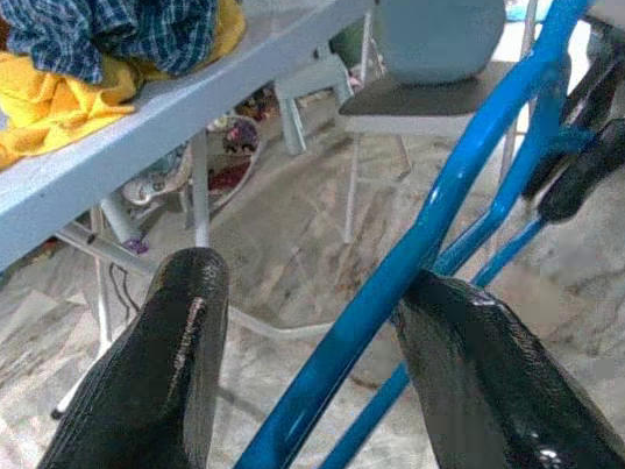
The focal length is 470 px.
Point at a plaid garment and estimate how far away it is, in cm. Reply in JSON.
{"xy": [65, 14], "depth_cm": 45.0}
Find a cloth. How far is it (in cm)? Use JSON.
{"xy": [52, 108], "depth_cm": 51.1}
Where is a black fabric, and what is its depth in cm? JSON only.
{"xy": [451, 326], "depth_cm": 7.6}
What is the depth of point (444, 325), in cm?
7.8
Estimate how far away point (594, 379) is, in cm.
88.1
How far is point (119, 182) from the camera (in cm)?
44.8
